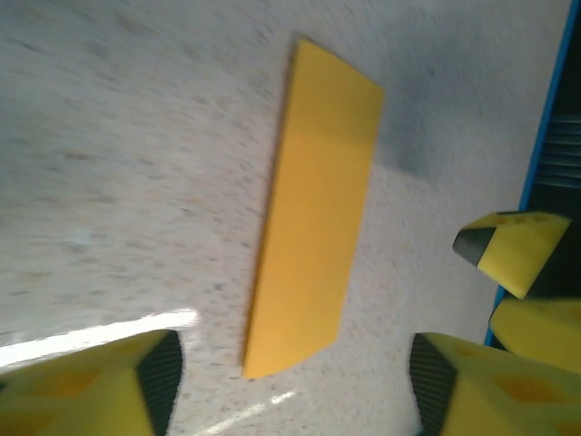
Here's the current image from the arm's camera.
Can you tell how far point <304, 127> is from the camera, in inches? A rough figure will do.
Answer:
Around 8 in
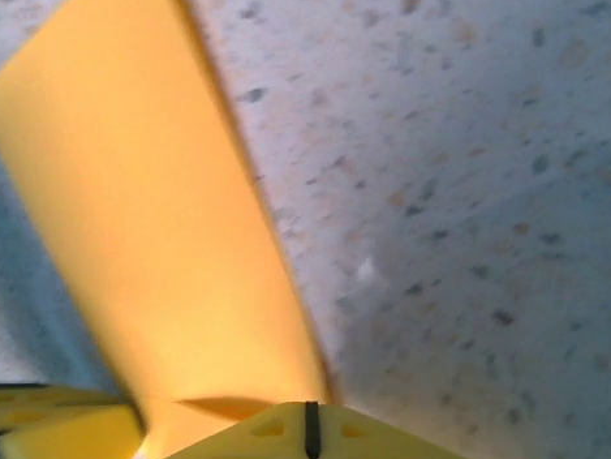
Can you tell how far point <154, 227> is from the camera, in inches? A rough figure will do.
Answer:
Around 5 in
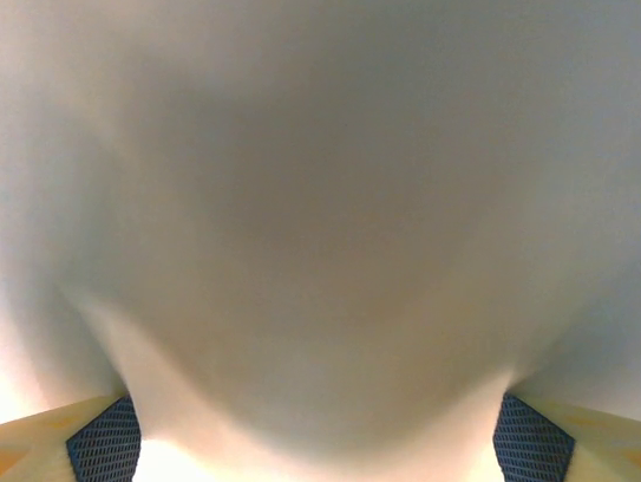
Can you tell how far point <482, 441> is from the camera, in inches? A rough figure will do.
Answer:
Around 4 in
